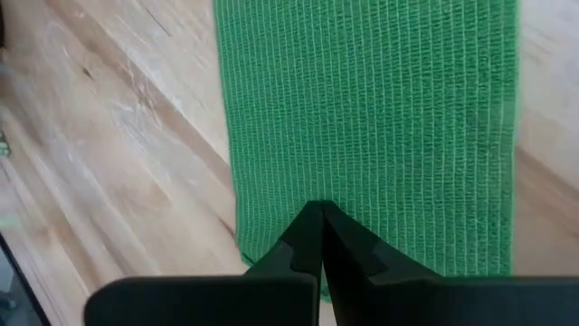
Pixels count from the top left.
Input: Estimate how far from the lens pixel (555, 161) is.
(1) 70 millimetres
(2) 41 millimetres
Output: 1
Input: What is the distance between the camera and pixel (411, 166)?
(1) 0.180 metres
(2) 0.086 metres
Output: 2
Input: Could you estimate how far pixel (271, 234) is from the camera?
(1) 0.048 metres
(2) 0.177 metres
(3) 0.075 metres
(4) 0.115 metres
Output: 4
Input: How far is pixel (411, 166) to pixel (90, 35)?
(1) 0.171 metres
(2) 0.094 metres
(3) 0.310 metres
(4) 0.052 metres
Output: 1
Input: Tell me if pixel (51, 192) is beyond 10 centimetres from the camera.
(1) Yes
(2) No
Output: 1
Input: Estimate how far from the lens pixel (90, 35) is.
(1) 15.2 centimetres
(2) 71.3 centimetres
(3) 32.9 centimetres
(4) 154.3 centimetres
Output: 1
